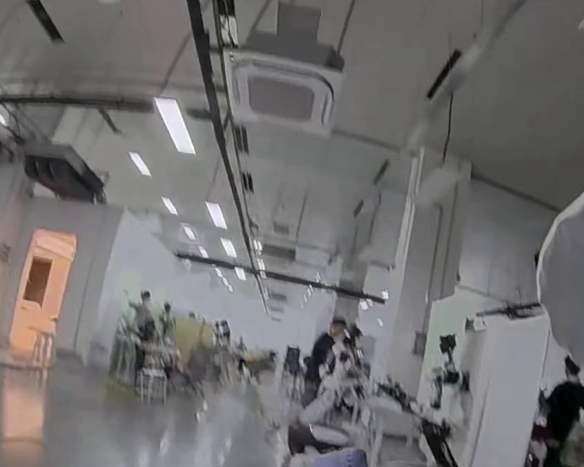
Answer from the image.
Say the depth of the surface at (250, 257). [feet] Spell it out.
twenty-six feet
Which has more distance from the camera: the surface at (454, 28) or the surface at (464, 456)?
the surface at (454, 28)
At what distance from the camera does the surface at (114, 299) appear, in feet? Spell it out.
twenty-two feet
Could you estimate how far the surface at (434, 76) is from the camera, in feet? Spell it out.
seventeen feet
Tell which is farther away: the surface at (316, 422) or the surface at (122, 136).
the surface at (122, 136)
